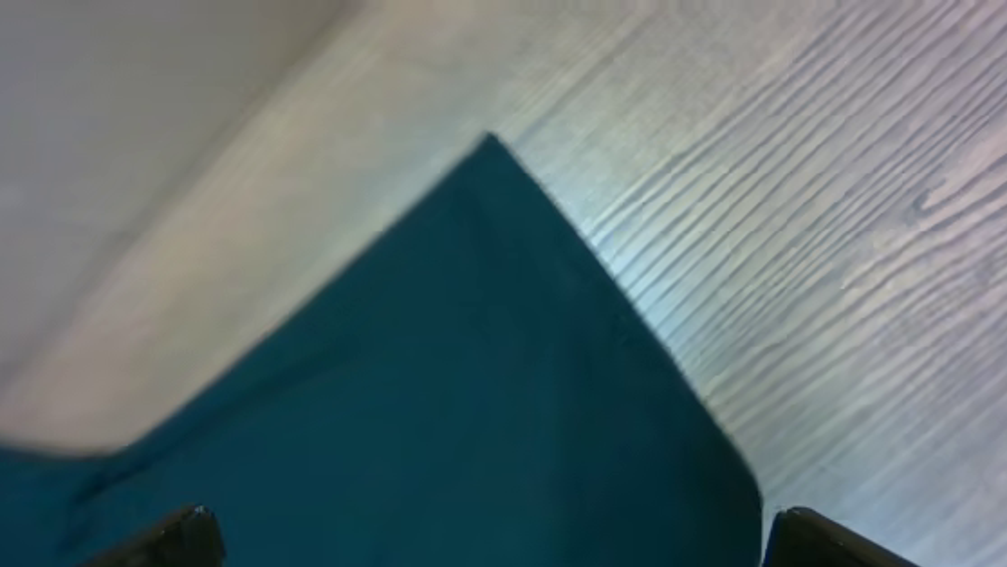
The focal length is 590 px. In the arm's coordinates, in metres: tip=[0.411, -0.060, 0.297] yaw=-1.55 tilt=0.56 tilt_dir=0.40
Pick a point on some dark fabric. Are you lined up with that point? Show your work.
Dark fabric: pixel (455, 457)
Going straight down, the gripper lands at: (597, 413)
Gap right in the image ≈ -0.098 m
Gap up in the image ≈ -0.033 m
Image right, in the arm's axes = (cos(yaw), sin(yaw)) = (cos(-1.55), sin(-1.55)) = (0.021, -1.000)
Image up, in the arm's axes = (-sin(yaw), cos(yaw)) = (1.000, 0.021)
Move = gap right * image right + gap up * image up = -0.098 * (0.021, -1.000) + (-0.033) * (1.000, 0.021) = (-0.035, 0.097) m
New position = tip + move = (0.411, -0.060) + (-0.035, 0.097) = (0.376, 0.037) m
Length of the move = sqrt((-0.035)^2 + 0.097^2) = 0.103 m
Lined up (within 0.02 m)? 0.103 >= 0.02, so no
